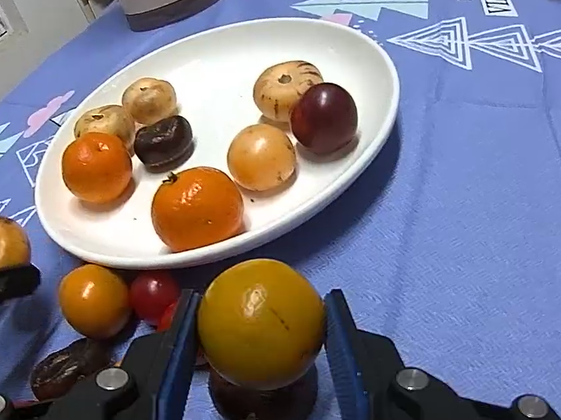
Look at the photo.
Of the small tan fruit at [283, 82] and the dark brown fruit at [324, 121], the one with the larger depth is the small tan fruit.
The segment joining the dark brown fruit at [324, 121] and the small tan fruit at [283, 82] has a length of 5 centimetres.
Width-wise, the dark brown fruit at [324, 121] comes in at 4 centimetres.
